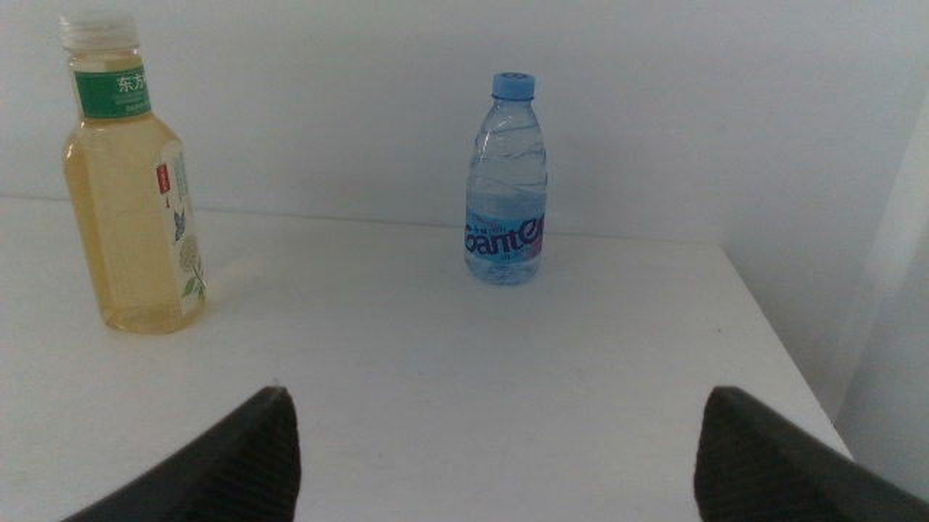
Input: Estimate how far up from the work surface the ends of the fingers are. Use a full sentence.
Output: The tool tip's height over the work surface is 17.8 centimetres.
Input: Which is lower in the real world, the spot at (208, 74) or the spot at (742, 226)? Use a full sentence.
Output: The one that's lower is the spot at (742, 226).
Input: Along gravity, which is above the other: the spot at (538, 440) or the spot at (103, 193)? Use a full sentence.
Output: The one that's higher is the spot at (103, 193).
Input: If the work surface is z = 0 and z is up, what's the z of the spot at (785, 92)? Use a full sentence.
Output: The spot at (785, 92) is 15.2 centimetres above the work surface.
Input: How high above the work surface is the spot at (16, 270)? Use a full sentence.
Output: Measured up from the work surface, the spot at (16, 270) is at 0.0 centimetres.
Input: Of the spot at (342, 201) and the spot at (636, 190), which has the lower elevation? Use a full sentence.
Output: Of the spot at (342, 201) and the spot at (636, 190), the spot at (342, 201) is lower.
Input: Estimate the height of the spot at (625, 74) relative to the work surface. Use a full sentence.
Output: Relative to the work surface, the height of the spot at (625, 74) is 15.8 centimetres.
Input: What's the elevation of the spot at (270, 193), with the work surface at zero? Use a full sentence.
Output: Measured up from the work surface, the spot at (270, 193) is at 1.7 centimetres.
